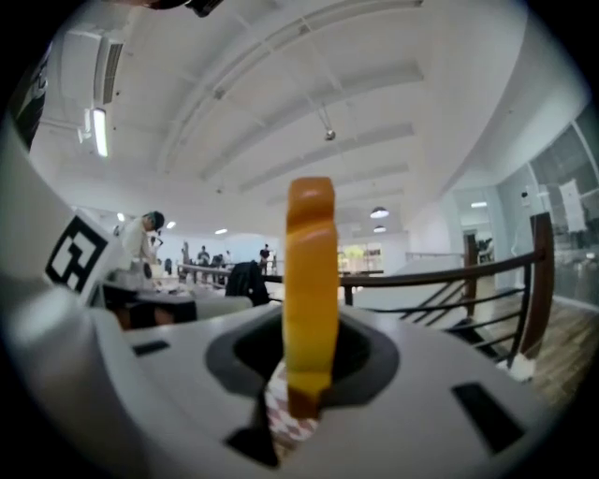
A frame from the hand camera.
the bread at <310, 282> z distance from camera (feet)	0.2
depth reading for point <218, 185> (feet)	13.2
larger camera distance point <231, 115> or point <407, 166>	point <407, 166>
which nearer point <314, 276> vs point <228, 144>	point <314, 276>
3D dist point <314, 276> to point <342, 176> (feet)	15.0
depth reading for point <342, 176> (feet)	13.3
